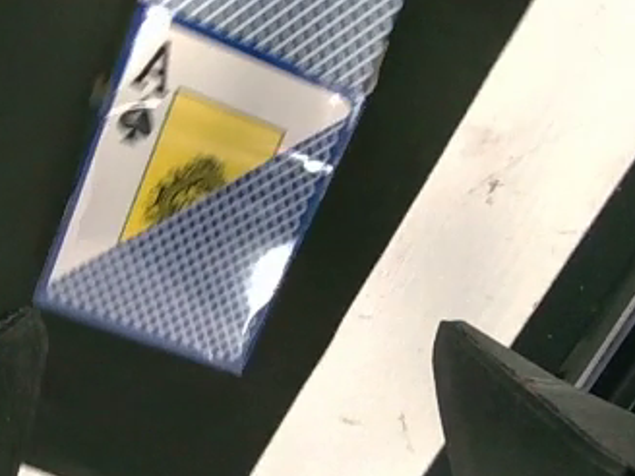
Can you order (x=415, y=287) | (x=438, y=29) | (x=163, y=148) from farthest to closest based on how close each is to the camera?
(x=415, y=287)
(x=438, y=29)
(x=163, y=148)

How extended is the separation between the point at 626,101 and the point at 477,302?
7.8 cm

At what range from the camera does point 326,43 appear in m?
0.204

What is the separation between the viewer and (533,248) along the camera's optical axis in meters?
0.254

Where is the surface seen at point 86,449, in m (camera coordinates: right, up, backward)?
(-0.078, -0.071, -0.250)

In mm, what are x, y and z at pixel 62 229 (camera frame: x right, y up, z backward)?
(-71, 2, -207)

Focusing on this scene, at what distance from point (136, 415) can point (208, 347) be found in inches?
1.83

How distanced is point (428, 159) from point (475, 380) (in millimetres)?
124

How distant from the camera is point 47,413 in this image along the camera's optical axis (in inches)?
9.59

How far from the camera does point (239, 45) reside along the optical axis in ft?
0.654

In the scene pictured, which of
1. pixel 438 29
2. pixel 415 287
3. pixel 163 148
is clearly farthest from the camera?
pixel 415 287

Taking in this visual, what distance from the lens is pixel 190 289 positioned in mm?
217

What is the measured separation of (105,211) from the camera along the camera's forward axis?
0.677ft

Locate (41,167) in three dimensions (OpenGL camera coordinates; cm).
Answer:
(-8.2, 2.1, -22.1)

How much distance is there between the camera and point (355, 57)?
0.675 ft

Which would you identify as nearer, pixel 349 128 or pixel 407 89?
pixel 349 128

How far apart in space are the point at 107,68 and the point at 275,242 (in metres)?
0.070

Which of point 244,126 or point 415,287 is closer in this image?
point 244,126

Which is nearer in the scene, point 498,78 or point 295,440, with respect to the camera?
point 498,78

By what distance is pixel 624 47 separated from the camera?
0.238 m

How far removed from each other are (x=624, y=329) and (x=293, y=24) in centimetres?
15.9

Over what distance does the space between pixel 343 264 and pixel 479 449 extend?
127mm

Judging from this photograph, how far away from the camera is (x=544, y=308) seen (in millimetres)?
262
